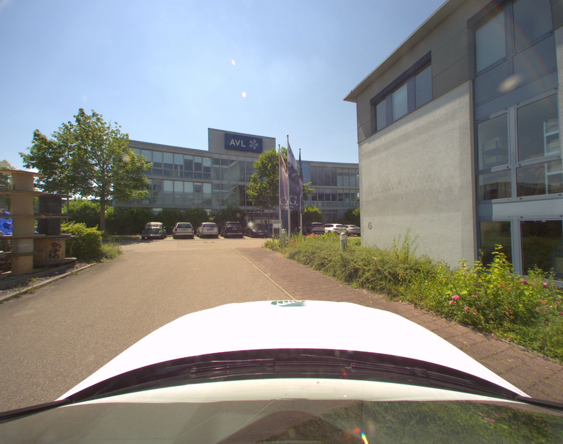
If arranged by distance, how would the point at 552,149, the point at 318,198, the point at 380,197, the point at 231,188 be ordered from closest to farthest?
the point at 552,149 < the point at 380,197 < the point at 231,188 < the point at 318,198

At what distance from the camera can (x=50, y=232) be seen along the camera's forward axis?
672 cm

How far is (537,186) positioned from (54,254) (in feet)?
47.0

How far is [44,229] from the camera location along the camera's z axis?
666 centimetres

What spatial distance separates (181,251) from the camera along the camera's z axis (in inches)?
430

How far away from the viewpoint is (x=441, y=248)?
8.00 m

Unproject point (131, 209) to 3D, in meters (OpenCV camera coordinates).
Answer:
(-16.18, -1.18, 22.08)

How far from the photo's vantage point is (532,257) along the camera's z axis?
747cm

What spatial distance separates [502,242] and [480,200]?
5.00 feet

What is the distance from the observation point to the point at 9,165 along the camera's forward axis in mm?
19715

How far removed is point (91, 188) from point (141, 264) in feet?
41.8

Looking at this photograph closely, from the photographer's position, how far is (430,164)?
836cm

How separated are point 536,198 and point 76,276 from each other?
1300 centimetres

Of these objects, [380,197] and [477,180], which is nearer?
[477,180]

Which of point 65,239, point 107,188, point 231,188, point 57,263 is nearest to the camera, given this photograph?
point 57,263

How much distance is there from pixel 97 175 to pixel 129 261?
1691 cm

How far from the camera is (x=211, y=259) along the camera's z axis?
8593 mm

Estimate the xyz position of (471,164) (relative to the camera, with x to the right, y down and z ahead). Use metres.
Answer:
(6.21, -1.85, 7.05)

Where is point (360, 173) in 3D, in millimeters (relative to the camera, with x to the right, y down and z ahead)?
(4407, -2756, 12311)

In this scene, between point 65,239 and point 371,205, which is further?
point 371,205

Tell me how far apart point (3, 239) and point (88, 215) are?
56.9 feet

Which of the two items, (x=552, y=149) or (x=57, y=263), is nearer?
(x=552, y=149)

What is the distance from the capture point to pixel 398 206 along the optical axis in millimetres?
9821
